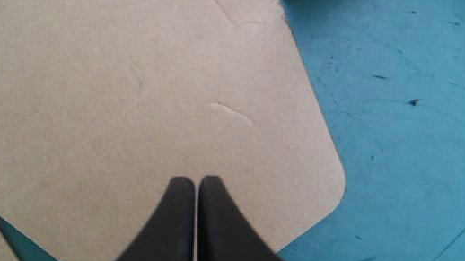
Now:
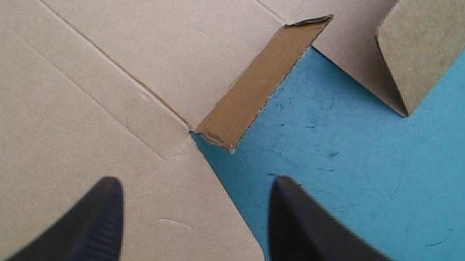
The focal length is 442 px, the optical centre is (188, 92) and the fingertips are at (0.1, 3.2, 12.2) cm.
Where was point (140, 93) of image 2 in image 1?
out of view
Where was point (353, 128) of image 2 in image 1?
out of view
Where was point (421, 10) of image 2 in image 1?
out of view
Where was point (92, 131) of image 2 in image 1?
out of view
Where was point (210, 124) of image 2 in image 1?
out of view
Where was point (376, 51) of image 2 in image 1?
out of view
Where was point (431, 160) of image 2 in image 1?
out of view
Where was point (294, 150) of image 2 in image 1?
[422, 50]
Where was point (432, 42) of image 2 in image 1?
out of view
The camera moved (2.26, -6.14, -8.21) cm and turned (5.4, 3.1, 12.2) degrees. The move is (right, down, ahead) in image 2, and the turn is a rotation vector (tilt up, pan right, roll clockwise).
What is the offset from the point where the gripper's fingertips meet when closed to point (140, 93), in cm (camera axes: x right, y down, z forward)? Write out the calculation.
Same point in image 1: out of view, so can't triangulate
Depth ≈ 30.7 cm
Right of the camera = (x - centre x) * depth / focal length = (140 - 188) * 30.7 / 442 = -3.3 cm
Down from the camera = (y - centre y) * depth / focal length = (93 - 92) * 30.7 / 442 = 0.1 cm
Offset = (right, down, depth) - fingertips = (-3.3, 0.1, 30.7) - (0.1, 3.2, 12.2) = (-3.4, -3.1, 18.5) cm
Would closing now pinch that exact spot? no
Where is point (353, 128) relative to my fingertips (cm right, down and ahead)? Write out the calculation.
Same point in image 1: out of view, so can't triangulate
Depth ≈ 30.2 cm
Right of the camera = (x - centre x) * depth / focal length = (353 - 188) * 30.2 / 442 = 11.3 cm
Down from the camera = (y - centre y) * depth / focal length = (128 - 92) * 30.2 / 442 = 2.5 cm
Offset = (right, down, depth) - fingertips = (11.3, 2.5, 30.2) - (0.1, 3.2, 12.2) = (11.2, -0.7, 18.0) cm
Would closing now pinch that exact spot? no
